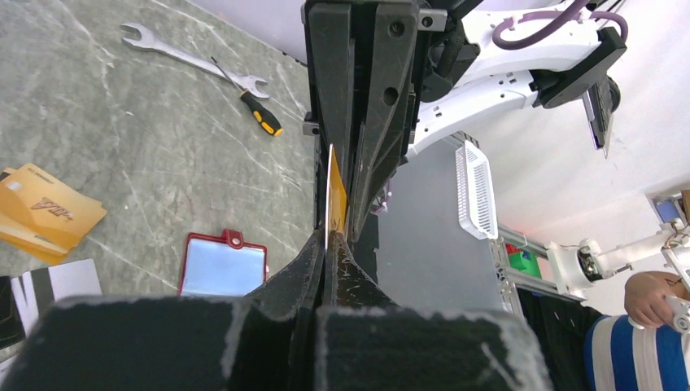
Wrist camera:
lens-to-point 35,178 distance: 34.8 centimeters.
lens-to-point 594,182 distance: 173.2 centimeters.
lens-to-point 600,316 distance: 102.5 centimeters.
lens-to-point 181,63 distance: 52.6 centimeters.
